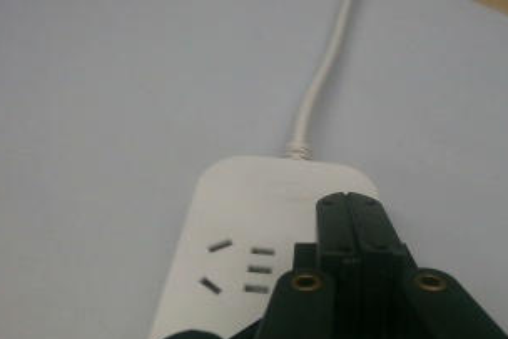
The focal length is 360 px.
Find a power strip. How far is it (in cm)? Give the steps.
Location: (258, 192)
Endpoints: (151, 330), (312, 163)
Size in the image = sqrt((312 - 151)^2 + (330 - 163)^2) = 232 px
Actual size ≈ 8.3 cm
Depth = focal length * actual size / size in the image = 360 * 8.3 / 232 = 12.9 cm
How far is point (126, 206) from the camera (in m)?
0.163
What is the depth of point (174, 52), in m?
0.224
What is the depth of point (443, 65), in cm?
23.3
